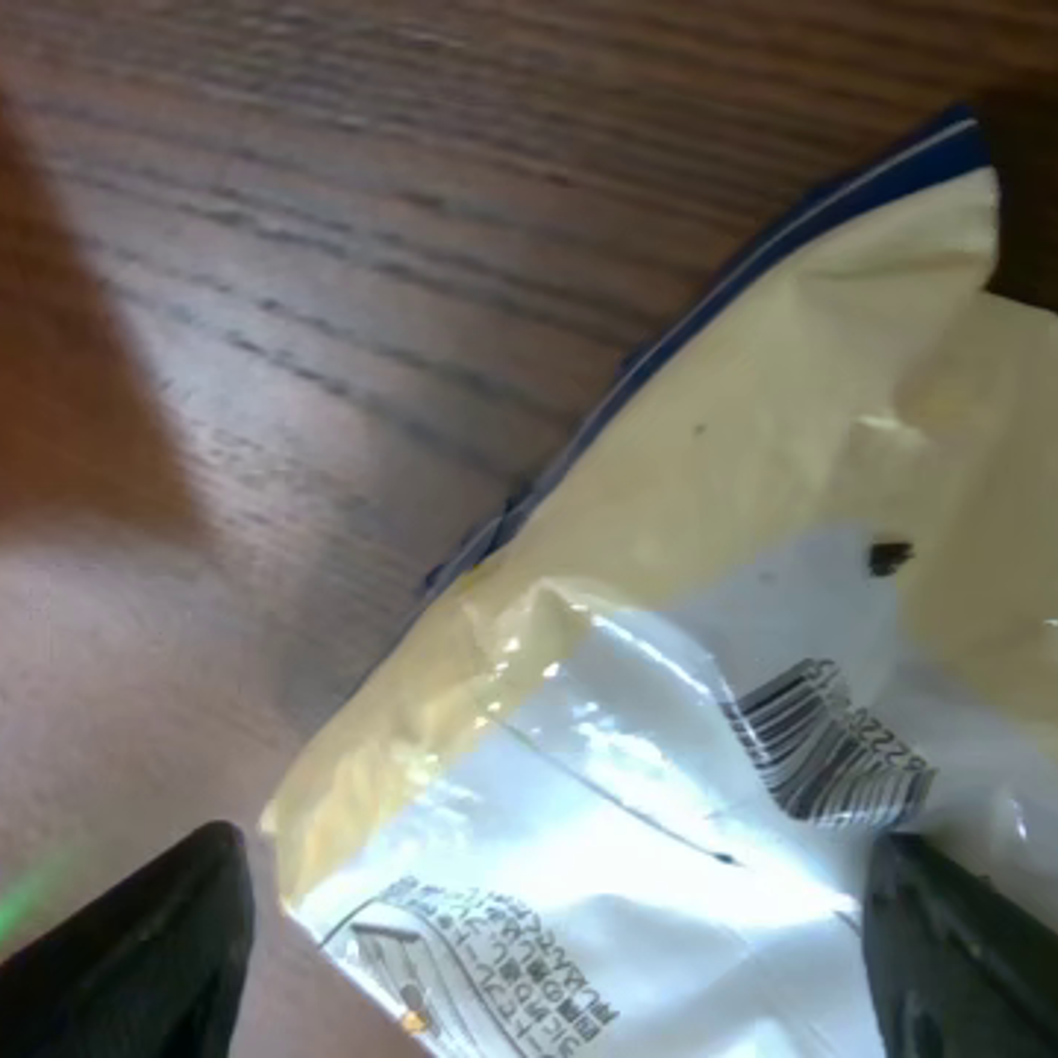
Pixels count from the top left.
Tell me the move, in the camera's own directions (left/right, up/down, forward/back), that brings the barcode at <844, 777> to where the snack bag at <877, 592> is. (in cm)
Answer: right: 0.1, up: 1.6, back: 0.4
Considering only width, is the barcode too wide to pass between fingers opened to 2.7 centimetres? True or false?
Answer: false
